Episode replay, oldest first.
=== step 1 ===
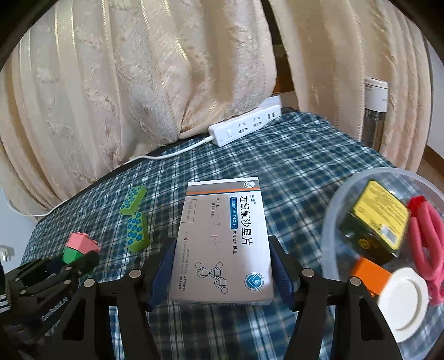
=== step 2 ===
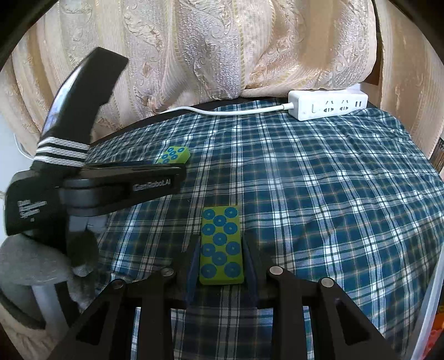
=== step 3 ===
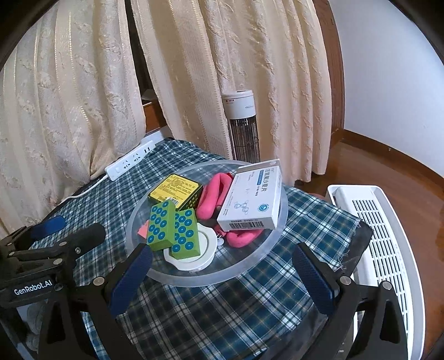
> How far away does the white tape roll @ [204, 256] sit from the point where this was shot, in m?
0.174 m
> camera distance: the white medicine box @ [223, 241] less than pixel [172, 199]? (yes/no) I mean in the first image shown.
Yes
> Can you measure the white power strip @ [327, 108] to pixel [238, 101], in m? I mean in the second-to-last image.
0.173 m
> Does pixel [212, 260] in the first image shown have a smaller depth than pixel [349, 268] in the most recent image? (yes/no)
Yes
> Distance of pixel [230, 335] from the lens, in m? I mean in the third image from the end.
0.107 m
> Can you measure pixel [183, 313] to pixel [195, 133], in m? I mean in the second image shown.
0.241 m
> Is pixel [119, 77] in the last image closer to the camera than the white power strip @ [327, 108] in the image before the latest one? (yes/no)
No
